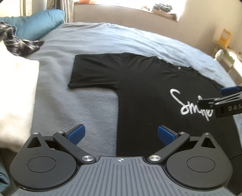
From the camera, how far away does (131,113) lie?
230 millimetres

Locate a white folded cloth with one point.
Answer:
(16, 96)

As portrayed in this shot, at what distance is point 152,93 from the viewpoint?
0.914ft

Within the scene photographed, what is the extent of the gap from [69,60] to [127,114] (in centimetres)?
26.4

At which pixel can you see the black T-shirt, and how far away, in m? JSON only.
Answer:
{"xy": [143, 84], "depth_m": 0.296}

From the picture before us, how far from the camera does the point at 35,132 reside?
0.17 meters

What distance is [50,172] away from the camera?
4.2 cm

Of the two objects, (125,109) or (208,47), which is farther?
(208,47)

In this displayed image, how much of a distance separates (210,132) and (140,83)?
0.25 meters

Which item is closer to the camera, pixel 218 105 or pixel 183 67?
pixel 218 105

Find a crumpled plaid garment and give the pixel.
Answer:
(19,42)

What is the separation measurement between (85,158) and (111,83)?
0.23 m

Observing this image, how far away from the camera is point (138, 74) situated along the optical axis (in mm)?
319

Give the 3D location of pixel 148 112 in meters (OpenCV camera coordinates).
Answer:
(0.059, 0.030, 0.241)

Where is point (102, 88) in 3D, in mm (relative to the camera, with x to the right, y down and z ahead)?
(-46, -25, 267)

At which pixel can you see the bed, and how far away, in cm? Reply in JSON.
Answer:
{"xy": [84, 105], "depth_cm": 22.8}

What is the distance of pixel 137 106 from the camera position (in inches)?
9.65

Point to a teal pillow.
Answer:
[37,22]

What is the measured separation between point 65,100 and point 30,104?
0.281 ft

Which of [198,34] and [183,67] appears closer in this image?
[183,67]

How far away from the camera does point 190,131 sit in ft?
0.73

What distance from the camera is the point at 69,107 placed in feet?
0.71
